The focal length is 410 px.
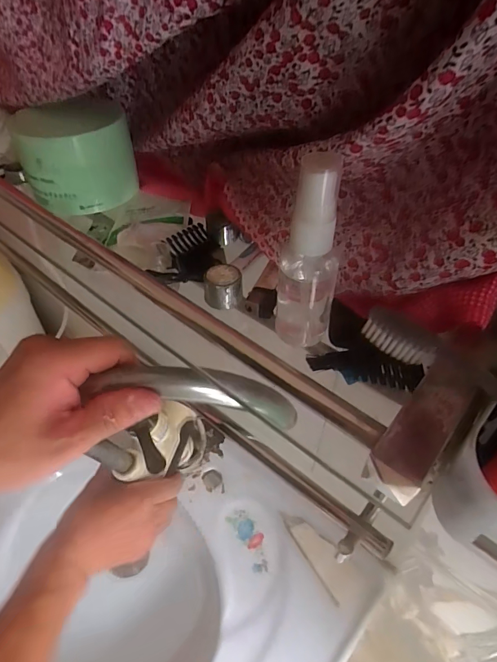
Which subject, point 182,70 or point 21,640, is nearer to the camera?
point 182,70

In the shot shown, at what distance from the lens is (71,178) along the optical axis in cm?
31.1

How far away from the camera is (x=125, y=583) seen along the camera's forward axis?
65.4 centimetres

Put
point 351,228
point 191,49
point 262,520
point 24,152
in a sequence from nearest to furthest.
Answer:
1. point 351,228
2. point 191,49
3. point 24,152
4. point 262,520

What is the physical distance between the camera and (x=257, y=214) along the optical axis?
262 millimetres

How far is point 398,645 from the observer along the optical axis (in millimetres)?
1029

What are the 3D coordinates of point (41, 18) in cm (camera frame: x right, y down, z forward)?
(-14.5, -21.9, 28.5)

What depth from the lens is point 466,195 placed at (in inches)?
6.57

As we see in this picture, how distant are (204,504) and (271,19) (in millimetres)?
537

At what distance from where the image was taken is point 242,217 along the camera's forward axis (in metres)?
0.265

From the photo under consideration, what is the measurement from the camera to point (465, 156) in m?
0.173

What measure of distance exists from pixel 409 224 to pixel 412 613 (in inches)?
47.46

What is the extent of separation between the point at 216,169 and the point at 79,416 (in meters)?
0.194

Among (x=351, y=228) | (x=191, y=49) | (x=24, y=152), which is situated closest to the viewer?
(x=351, y=228)

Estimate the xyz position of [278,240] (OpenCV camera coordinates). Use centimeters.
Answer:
(1.8, -5.5, 24.5)

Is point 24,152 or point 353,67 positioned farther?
point 24,152

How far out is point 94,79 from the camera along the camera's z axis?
0.861 ft

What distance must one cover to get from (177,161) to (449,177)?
0.250 metres

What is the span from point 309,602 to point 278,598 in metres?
0.036

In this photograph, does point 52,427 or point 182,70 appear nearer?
point 52,427

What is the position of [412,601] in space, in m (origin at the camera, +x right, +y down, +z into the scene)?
(0.447, 0.736, 1.104)

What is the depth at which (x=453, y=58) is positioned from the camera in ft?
0.434

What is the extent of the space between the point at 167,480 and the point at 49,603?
0.156m
